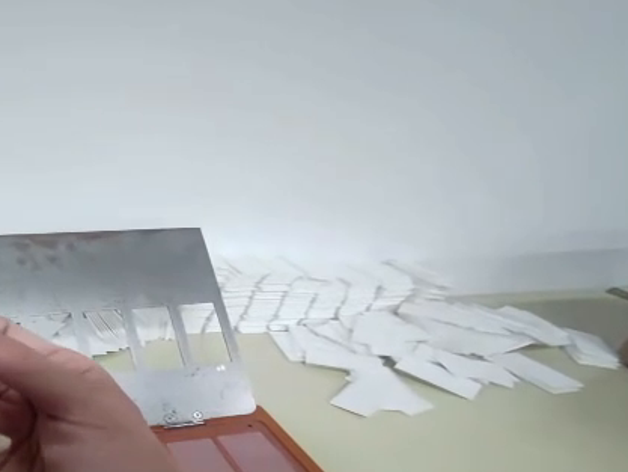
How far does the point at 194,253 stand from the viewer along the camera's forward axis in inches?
18.51

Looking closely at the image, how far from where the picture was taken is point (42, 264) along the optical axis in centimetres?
38.1

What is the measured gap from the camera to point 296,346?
0.58 m

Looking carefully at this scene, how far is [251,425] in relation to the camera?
39.4 cm

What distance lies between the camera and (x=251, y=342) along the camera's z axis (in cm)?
57.6

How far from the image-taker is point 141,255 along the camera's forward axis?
43.8 centimetres

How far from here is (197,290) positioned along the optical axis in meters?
0.45

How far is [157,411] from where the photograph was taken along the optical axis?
0.36 meters

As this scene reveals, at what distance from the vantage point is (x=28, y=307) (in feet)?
1.16
